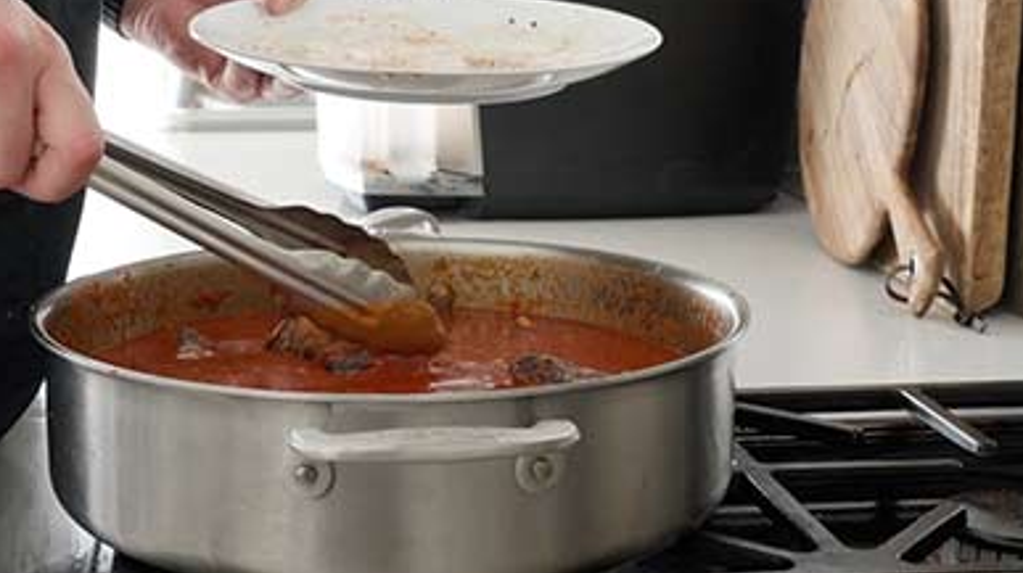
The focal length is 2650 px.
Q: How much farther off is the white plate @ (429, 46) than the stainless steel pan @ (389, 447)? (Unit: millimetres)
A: 341mm
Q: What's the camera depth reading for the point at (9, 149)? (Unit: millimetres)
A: 1078mm
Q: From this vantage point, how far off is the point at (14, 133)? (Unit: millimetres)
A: 1075mm
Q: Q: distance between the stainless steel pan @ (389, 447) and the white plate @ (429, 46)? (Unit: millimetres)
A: 383mm
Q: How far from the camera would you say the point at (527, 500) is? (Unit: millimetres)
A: 1042mm
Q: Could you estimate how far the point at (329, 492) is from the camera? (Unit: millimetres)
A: 1035mm
